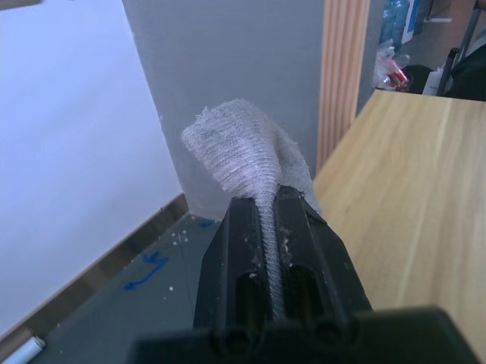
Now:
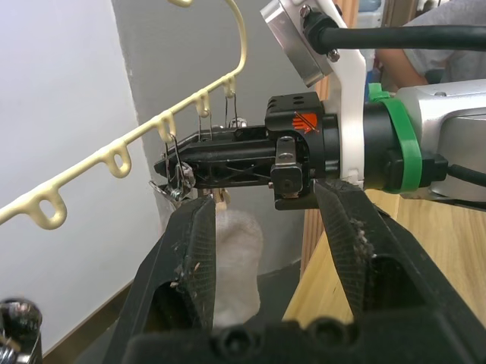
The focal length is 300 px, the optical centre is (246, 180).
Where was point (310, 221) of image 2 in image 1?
[331, 139]
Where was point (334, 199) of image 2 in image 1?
on the gripper
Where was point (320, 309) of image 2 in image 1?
hidden
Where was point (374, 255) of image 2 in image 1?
on the gripper
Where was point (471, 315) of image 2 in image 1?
on the gripper
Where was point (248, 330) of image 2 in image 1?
on the gripper
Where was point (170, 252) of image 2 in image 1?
on the gripper
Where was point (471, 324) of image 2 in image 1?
on the gripper
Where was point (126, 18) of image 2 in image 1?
out of view
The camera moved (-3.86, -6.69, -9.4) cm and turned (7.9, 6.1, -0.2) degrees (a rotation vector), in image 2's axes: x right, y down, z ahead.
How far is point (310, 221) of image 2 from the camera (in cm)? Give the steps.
Match in image 1: (331, 139)
Lens distortion: small
Without the rotation = (331, 139) rotated by (-7.9, -6.1, 0.2) degrees = (297, 181)
Disparity in y = 181 − 221 = -40 px
Pixels from centre = 181 − 180 = 1 px
Depth = (focal length × move down − pixels from centre × move ahead) ÷ disparity = (300 × (-6.69) − 1 × (-9.4)) ÷ (-40) = (-2007 − (-9.4)) ÷ (-40) = -1997.6 ÷ (-40) = 49.9 cm
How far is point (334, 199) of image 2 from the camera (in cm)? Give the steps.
Match in image 1: it moves with the camera, so can't triangulate
Depth ≈ 8.4 cm
